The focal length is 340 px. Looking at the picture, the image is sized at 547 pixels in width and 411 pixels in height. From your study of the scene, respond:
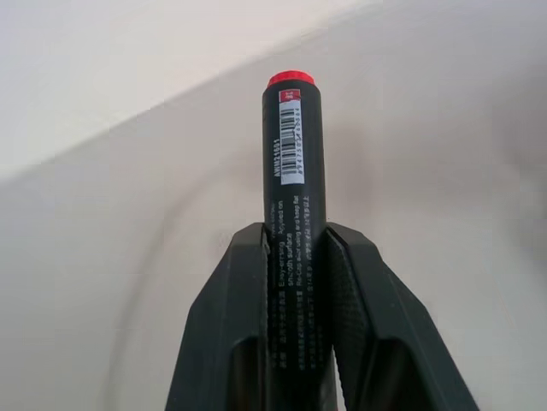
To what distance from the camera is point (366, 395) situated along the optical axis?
6.4 cm

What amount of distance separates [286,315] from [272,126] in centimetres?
5.3

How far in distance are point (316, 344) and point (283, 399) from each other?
0.047ft

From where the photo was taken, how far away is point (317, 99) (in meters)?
0.104

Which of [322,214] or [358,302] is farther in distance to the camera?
[322,214]

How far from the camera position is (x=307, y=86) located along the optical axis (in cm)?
10.2

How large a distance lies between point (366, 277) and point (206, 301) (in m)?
0.031

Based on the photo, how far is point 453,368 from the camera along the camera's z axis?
5.6 cm

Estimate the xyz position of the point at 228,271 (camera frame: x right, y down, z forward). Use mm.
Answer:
(-9, 13, 69)

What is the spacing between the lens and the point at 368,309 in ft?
0.201

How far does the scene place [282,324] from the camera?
80mm

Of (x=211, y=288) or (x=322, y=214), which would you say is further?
(x=322, y=214)

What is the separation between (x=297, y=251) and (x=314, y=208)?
0.042 feet

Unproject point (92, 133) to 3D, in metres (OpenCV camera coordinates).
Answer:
(-0.148, -0.060, 0.274)

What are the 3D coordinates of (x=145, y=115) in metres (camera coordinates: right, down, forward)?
(-0.102, -0.073, 0.268)

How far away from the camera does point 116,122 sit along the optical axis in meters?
0.273

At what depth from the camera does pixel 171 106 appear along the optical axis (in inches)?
10.39

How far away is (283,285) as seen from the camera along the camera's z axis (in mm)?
83

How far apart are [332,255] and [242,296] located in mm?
28

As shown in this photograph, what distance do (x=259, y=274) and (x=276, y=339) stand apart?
2.2 cm

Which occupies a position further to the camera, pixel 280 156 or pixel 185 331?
pixel 280 156
